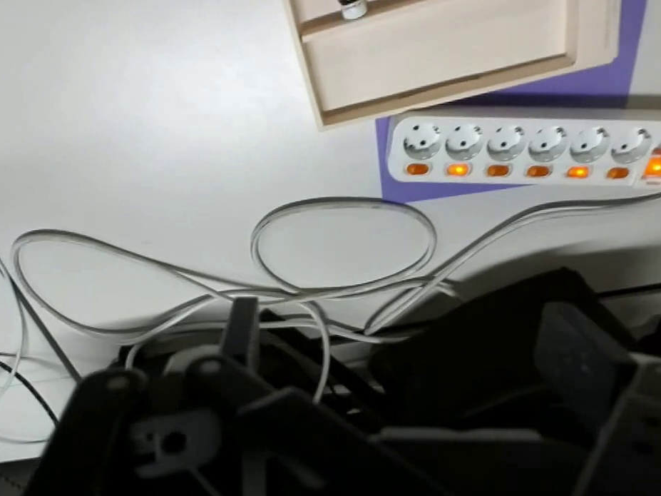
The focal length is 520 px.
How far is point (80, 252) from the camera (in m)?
0.647
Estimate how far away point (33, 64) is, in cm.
51.5
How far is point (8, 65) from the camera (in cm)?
51.6
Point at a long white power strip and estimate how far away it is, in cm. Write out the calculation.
Location: (458, 145)
Edges: (548, 184), (550, 108)
Apparent span = √((550 - 548)² + (184 - 108)²) = 76 px
Real span ≈ 7.9 cm
Depth = focal length · real span / apparent span = 520 · 7.9 / 76 = 54.1 cm
